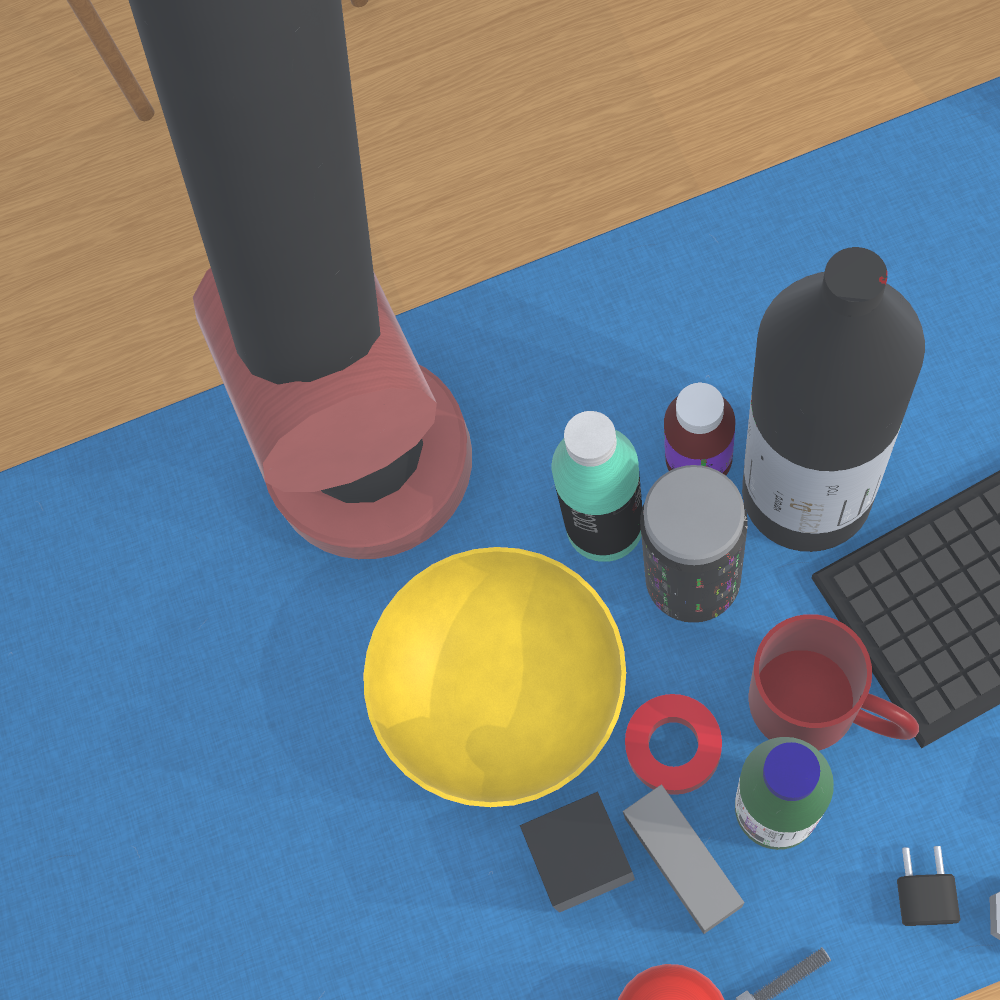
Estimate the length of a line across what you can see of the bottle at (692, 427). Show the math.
True size ≈ 4.5 cm
Edges: (664, 425), (734, 430)
Size in the image = sqrt((734 - 664)^2 + (430 - 425)^2) = 70 px
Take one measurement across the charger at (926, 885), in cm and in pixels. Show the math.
True size ≈ 3.4 cm
Edges: (898, 889), (954, 882)
Size in the image = sqrt((954 - 898)^2 + (889 - 882)^2) = 56 px
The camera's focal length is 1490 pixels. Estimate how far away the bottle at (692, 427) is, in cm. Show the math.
Distance = focal length * true size / size in the image = 1490 * 4.5 / 70 = 95.8 cm
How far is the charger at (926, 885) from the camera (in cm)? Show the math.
Distance = focal length * true size / size in the image = 1490 * 3.4 / 56 = 90.5 cm
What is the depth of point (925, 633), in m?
0.95
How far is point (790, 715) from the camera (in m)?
0.96
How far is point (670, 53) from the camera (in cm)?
223.8
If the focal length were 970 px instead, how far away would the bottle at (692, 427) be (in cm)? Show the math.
Distance = focal length * true size / size in the image = 970 * 4.5 / 70 = 62.4 cm
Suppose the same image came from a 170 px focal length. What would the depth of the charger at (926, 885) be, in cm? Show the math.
Distance = focal length * true size / size in the image = 170 * 3.4 / 56 = 10.3 cm
